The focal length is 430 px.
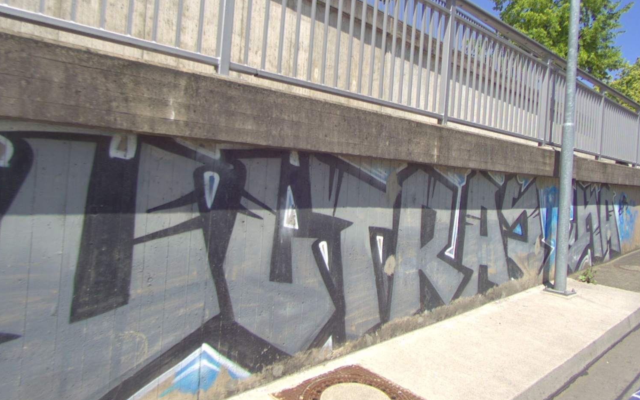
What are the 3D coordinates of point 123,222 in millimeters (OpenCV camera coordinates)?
(-984, 107, 2106)

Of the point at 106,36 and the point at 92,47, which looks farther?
the point at 106,36

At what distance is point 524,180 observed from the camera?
5.31 m

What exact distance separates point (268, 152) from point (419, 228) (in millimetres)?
1745

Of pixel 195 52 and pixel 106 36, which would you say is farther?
pixel 195 52

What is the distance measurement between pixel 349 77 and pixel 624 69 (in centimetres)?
3601

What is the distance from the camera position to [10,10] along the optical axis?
1.80m

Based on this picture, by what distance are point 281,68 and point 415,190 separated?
1684 mm

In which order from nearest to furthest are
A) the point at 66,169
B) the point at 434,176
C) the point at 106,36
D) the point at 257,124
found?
1. the point at 66,169
2. the point at 106,36
3. the point at 257,124
4. the point at 434,176

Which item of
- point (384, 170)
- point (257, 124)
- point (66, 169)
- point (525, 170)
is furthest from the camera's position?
point (525, 170)

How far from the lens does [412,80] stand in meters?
3.79

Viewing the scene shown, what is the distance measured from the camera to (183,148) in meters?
2.34

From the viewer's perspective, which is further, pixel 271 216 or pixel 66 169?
pixel 271 216

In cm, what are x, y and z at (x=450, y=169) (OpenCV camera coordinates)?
(127, -29, 419)

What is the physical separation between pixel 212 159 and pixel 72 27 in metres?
0.94

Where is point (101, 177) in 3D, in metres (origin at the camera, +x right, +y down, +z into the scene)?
(-1.07, -0.11, 2.03)

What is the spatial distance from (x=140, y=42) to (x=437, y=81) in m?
2.81

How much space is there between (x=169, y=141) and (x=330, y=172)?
1229 mm

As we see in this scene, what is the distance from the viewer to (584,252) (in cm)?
678

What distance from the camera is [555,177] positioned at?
5.94 metres

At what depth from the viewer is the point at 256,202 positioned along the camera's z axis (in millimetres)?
2697

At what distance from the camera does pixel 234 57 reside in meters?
2.51

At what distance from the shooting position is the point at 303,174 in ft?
9.60
